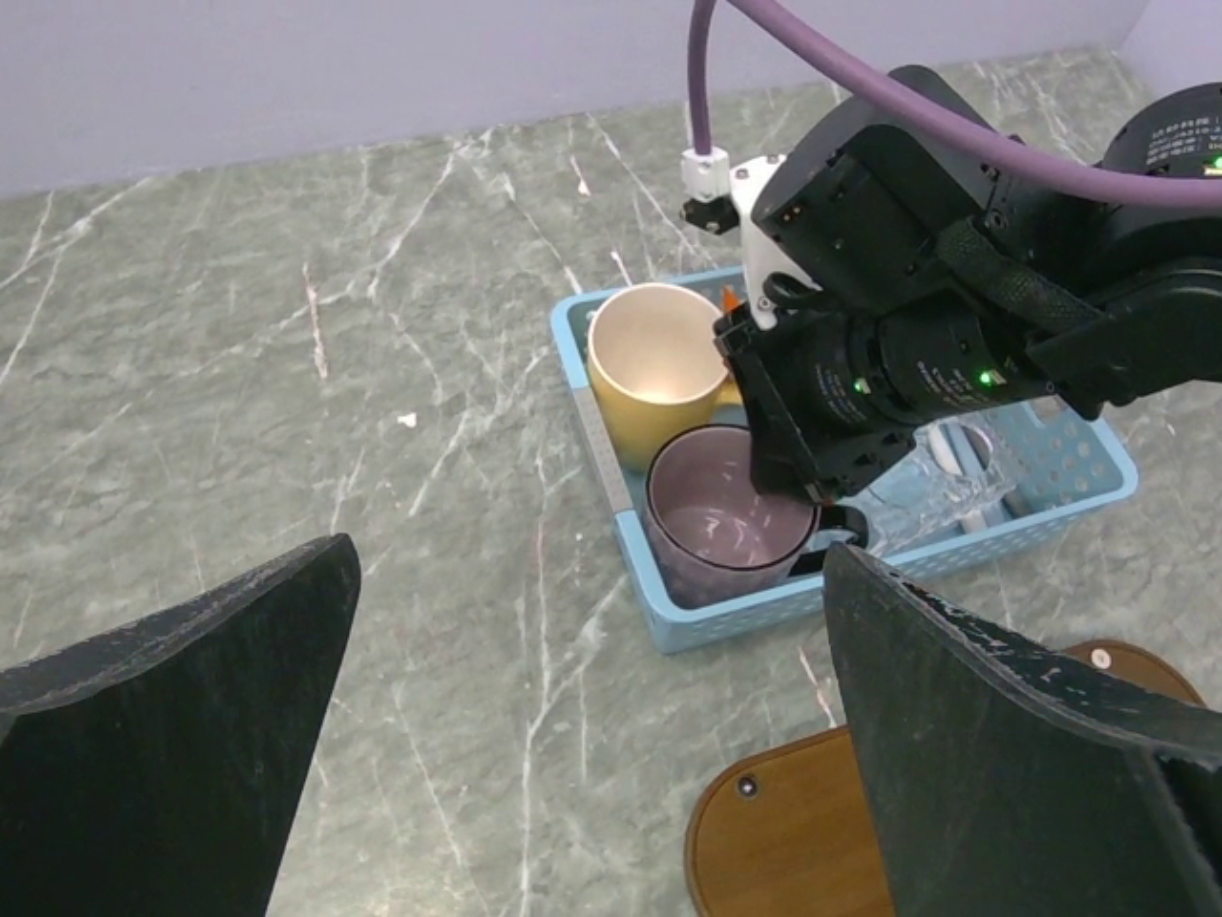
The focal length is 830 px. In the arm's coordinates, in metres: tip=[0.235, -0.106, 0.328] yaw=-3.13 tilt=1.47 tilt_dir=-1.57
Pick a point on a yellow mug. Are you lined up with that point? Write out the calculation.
Yellow mug: pixel (659, 373)
Where the gripper would land, going straight down: (535, 840)
Error right in the picture ≈ 0.051 m
Error up in the picture ≈ 0.231 m
Picture right, in the arm's axes = (cos(yaw), sin(yaw)) = (cos(-3.13), sin(-3.13)) = (-1.000, -0.012)
Picture up, in the arm's axes = (-sin(yaw), cos(yaw)) = (0.012, -1.000)
Move = error right × picture right + error up × picture up = 0.051 × (-1.000, -0.012) + 0.231 × (0.012, -1.000) = (-0.048, -0.232) m
Target = tip + move = (0.235, -0.106) + (-0.048, -0.232) = (0.187, -0.338) m
Distance to move = √((-0.048)² + (-0.232)²) = 0.237 m
Lined up (within 0.02 m)? 0.237 ≥ 0.02, so no
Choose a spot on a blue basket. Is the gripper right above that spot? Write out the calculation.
Blue basket: pixel (1079, 476)
Where the gripper would land, going straight down: (535, 840)
Error right in the picture ≈ 0.310 m
Error up in the picture ≈ 0.200 m
Picture right, in the arm's axes = (cos(yaw), sin(yaw)) = (cos(-3.13), sin(-3.13)) = (-1.000, -0.012)
Picture up, in the arm's axes = (-sin(yaw), cos(yaw)) = (0.012, -1.000)
Move = error right × picture right + error up × picture up = 0.310 × (-1.000, -0.012) + 0.200 × (0.012, -1.000) = (-0.308, -0.204) m
Target = tip + move = (0.235, -0.106) + (-0.308, -0.204) = (-0.073, -0.310) m
Distance to move = √((-0.308)² + (-0.204)²) = 0.369 m
Lined up (within 0.02 m)? 0.369 ≥ 0.02, so no
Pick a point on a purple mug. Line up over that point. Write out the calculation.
Purple mug: pixel (726, 533)
Where the gripper would land, going straight down: (535, 840)
Error right in the picture ≈ 0.092 m
Error up in the picture ≈ 0.150 m
Picture right, in the arm's axes = (cos(yaw), sin(yaw)) = (cos(-3.13), sin(-3.13)) = (-1.000, -0.012)
Picture up, in the arm's axes = (-sin(yaw), cos(yaw)) = (0.012, -1.000)
Move = error right × picture right + error up × picture up = 0.092 × (-1.000, -0.012) + 0.150 × (0.012, -1.000) = (-0.090, -0.151) m
Target = tip + move = (0.235, -0.106) + (-0.090, -0.151) = (0.145, -0.257) m
Distance to move = √((-0.090)² + (-0.151)²) = 0.176 m
Lined up already (within 0.02 m)? 0.176 ≥ 0.02, so no
